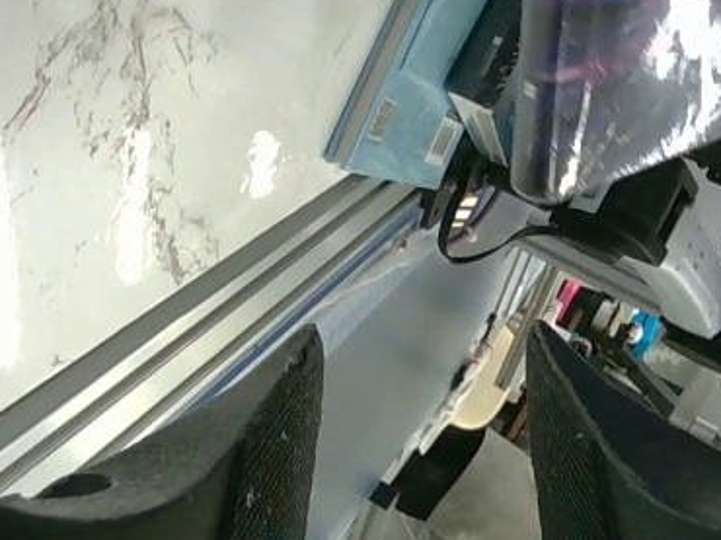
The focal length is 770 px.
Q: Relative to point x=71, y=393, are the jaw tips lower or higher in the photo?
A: The jaw tips are higher in the photo.
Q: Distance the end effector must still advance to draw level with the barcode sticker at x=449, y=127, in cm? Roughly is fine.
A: 25 cm ahead.
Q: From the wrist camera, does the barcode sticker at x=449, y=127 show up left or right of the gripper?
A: Right.
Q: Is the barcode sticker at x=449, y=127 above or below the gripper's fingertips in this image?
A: In the image, the barcode sticker at x=449, y=127 is above the gripper's fingertips.
